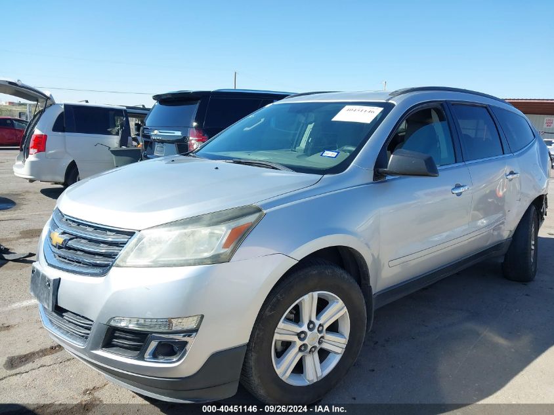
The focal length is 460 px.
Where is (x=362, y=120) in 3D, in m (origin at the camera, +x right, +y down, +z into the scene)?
(0.58, -0.60, 3.20)

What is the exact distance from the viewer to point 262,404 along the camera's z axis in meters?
2.56

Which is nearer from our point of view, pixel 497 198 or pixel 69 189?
pixel 69 189

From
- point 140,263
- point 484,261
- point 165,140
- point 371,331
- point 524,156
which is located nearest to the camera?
point 140,263

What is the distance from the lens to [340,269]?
8.42 feet

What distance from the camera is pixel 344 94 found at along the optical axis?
147 inches

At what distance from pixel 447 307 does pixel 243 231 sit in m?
2.60

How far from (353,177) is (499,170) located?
75.4 inches

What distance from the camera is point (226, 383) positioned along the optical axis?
2.18 m

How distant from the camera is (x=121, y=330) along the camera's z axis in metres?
2.12

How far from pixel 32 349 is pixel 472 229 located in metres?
3.34

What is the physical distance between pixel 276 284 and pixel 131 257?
0.69 m

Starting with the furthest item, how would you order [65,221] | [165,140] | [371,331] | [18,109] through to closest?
[18,109], [165,140], [371,331], [65,221]

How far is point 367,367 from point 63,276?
192 centimetres

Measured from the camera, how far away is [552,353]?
3270 mm

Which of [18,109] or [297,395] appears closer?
[297,395]

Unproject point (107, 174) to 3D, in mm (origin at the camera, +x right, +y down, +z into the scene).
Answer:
(-1113, -215, 3050)

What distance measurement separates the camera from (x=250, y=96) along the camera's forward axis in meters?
7.30

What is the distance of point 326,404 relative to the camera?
261cm

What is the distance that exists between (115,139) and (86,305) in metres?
7.93

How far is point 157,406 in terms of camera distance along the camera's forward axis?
2.57m

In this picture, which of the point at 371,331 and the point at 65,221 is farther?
the point at 371,331

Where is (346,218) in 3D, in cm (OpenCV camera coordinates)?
(39, 6, 259)
